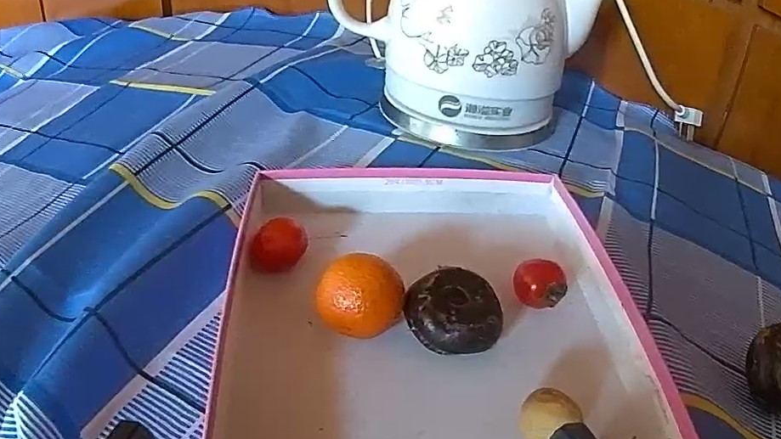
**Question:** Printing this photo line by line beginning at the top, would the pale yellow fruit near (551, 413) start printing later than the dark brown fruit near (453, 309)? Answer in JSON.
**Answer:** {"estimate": "yes"}

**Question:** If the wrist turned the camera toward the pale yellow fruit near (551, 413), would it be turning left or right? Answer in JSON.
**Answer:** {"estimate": "right"}

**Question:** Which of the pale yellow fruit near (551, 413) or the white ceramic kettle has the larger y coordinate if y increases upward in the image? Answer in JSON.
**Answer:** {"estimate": "the white ceramic kettle"}

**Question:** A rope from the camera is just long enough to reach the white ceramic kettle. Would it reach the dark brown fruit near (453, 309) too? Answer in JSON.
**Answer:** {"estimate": "yes"}

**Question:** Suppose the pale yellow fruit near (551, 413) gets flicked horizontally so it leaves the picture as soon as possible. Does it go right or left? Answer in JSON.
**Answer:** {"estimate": "right"}

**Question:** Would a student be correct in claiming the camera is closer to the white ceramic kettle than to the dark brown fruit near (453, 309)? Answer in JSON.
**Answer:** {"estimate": "no"}

